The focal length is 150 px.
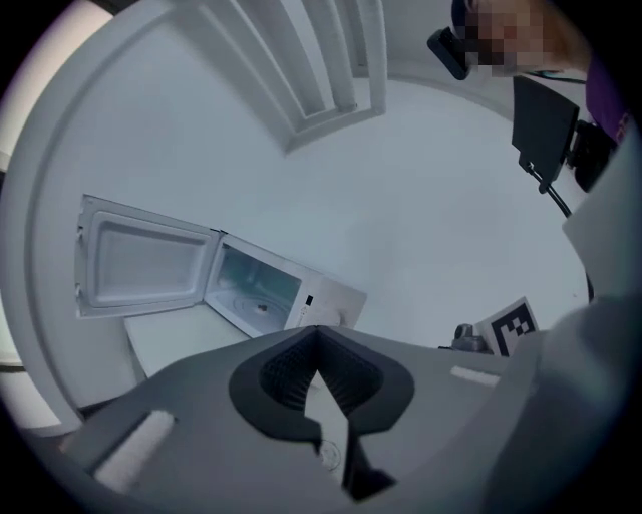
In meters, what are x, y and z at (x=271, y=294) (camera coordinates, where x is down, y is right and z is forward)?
(0.173, -0.211, 0.637)

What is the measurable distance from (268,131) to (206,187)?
0.473 metres

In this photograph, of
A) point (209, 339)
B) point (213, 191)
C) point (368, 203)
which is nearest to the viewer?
point (209, 339)

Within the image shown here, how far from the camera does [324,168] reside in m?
0.761

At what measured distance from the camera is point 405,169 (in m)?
0.644

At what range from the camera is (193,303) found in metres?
0.370

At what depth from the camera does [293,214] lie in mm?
764

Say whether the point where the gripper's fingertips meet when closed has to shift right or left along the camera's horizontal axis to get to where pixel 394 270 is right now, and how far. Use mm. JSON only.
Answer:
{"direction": "right", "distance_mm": 311}

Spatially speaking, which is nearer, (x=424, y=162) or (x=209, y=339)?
(x=209, y=339)

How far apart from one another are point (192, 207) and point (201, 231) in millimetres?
265

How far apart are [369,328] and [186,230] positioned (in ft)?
2.365

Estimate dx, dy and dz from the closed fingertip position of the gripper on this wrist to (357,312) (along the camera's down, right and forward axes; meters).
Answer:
(0.056, 0.064, 0.163)

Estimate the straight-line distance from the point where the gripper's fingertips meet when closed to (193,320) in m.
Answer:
0.433

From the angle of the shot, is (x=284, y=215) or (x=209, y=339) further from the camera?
(x=284, y=215)

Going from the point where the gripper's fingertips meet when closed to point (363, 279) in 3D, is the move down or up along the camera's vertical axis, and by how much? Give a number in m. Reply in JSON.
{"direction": "down", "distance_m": 0.051}

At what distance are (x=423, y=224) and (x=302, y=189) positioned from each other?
62.4 cm

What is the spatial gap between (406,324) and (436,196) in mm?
604

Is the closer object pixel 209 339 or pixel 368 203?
pixel 209 339

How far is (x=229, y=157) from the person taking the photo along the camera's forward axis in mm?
541

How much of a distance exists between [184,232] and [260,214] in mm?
559

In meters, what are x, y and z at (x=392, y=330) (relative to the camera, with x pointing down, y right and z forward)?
(0.321, 0.311, 0.569)

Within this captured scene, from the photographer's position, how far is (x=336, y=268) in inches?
26.31

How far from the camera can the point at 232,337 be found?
1.117 ft

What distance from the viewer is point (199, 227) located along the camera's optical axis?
0.326 meters

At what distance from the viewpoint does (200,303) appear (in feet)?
1.307

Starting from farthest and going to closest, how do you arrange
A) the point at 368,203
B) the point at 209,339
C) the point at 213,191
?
the point at 368,203, the point at 213,191, the point at 209,339

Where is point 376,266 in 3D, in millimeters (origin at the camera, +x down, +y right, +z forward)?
(49, 245, 626)
